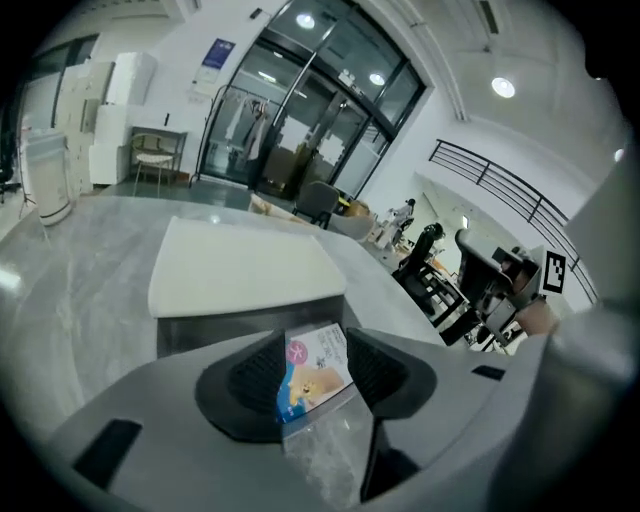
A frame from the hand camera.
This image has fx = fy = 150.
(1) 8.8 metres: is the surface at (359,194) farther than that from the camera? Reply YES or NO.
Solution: NO
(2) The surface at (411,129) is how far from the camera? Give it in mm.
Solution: 2486 millimetres
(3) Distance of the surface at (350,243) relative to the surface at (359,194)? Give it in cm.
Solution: 338.9 centimetres
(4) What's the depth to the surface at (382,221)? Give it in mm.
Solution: 4020 millimetres
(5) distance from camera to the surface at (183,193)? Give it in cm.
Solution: 145.2 centimetres
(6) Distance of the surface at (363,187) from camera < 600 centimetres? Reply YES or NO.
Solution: YES
